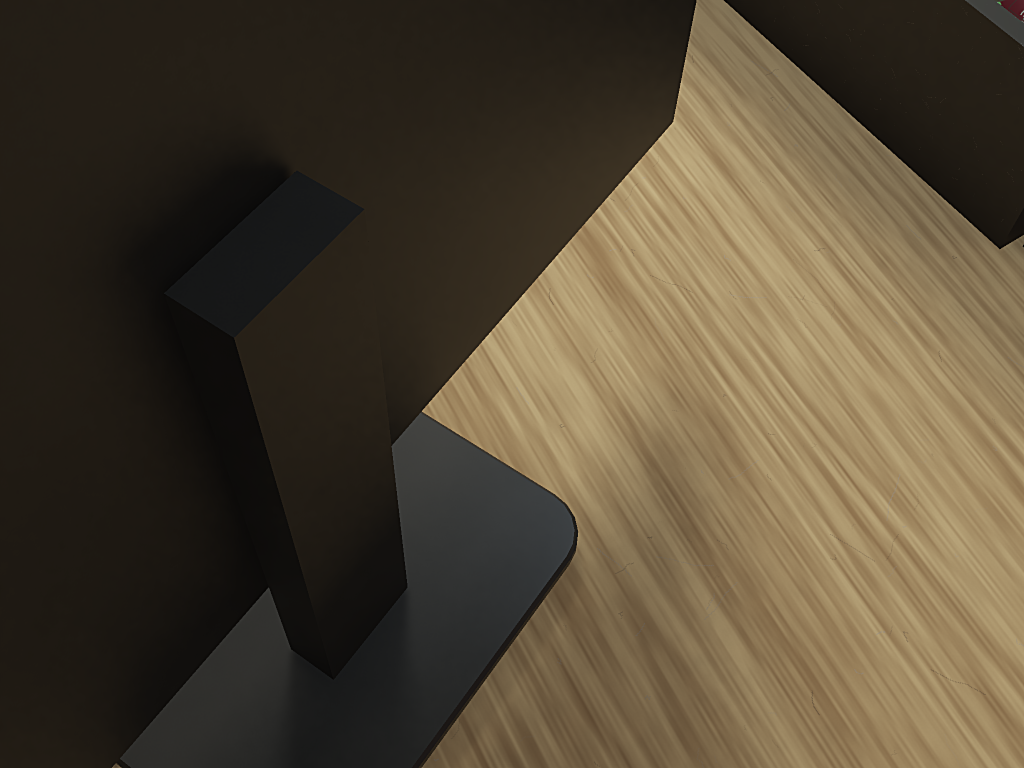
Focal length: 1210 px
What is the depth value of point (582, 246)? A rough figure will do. 698 millimeters.
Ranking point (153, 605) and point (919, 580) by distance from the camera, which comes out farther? Point (919, 580).
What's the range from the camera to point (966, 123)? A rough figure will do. 682 millimeters.
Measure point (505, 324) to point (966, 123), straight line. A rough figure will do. 284 millimeters.
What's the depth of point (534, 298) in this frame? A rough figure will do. 677 millimeters.
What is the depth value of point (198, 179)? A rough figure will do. 315 millimeters.
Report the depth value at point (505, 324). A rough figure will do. 667 millimeters.
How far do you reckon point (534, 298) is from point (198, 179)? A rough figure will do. 374 millimeters.
